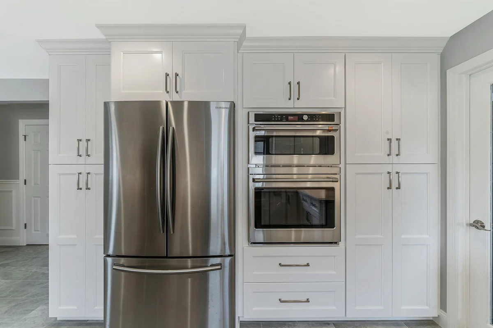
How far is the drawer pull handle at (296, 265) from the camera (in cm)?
214.3
